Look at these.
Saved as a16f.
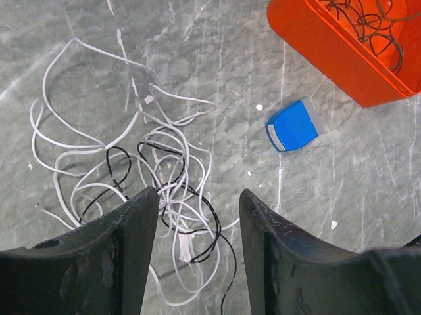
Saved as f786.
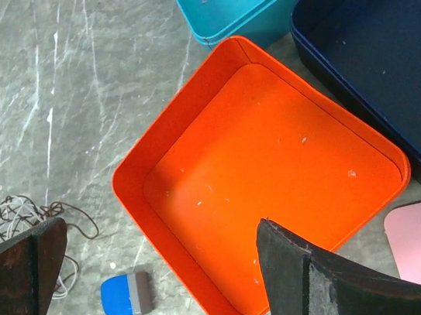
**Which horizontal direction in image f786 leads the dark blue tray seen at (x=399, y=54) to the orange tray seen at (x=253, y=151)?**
left

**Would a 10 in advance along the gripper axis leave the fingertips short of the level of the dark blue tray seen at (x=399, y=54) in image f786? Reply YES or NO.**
NO

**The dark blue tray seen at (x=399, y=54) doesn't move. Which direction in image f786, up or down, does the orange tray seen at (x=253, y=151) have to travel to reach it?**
up

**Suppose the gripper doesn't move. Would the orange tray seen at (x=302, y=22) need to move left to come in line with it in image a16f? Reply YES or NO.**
YES

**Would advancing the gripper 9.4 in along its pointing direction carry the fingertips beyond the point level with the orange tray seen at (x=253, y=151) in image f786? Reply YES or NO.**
YES

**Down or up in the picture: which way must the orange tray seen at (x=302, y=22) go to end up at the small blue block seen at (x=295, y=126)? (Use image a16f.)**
down

